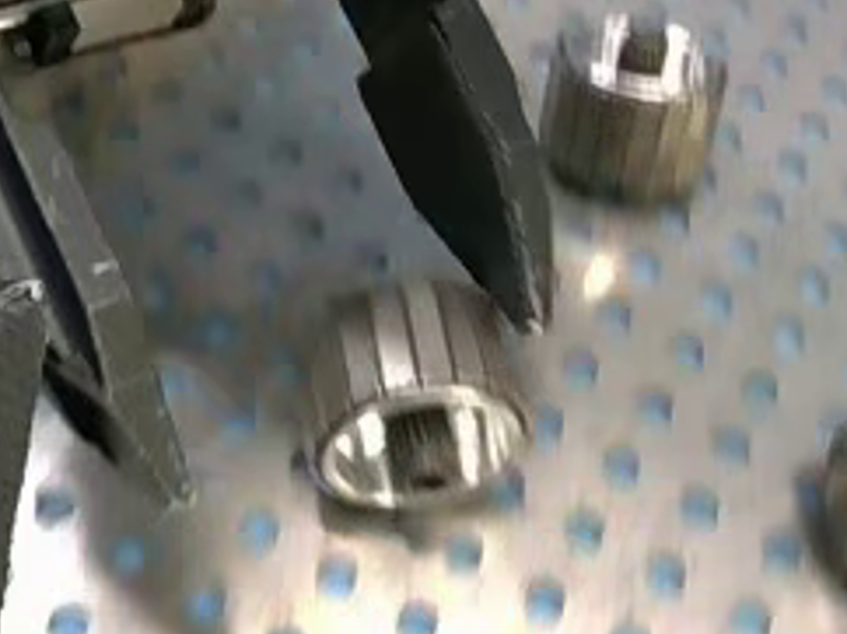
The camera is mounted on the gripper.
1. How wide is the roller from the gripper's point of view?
3.7 cm
